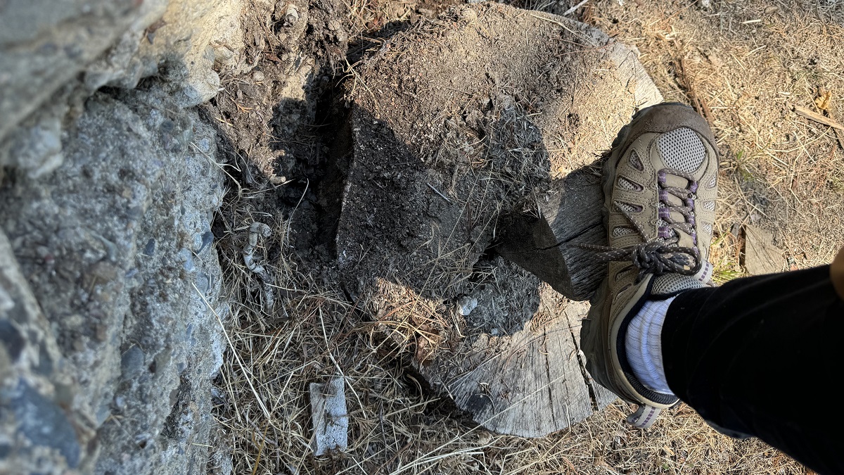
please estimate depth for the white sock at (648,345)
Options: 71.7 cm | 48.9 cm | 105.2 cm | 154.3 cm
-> 48.9 cm
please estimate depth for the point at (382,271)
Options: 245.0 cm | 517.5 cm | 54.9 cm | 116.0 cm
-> 54.9 cm
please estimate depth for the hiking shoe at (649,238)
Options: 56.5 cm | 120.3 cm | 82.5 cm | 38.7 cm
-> 56.5 cm
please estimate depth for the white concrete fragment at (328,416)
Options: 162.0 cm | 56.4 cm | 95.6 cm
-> 56.4 cm
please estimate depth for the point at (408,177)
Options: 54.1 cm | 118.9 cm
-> 54.1 cm
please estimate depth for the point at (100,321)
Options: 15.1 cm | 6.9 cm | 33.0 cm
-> 33.0 cm
